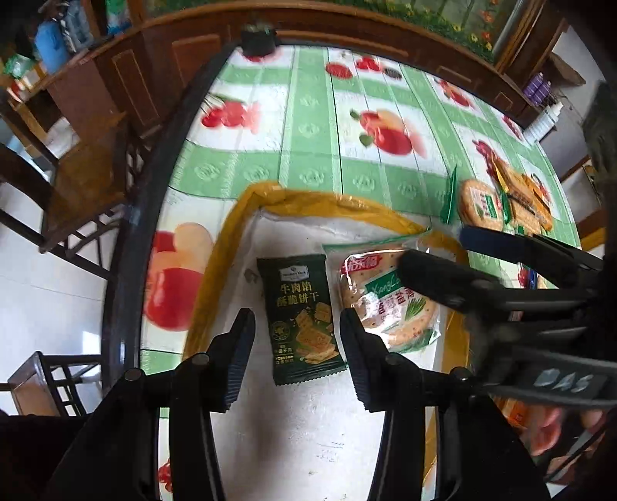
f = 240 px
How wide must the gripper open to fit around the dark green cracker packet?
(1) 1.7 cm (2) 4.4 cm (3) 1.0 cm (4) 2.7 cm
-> 2
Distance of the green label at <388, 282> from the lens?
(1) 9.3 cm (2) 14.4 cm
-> 2
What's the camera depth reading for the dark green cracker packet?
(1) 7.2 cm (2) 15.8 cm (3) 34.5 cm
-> 2
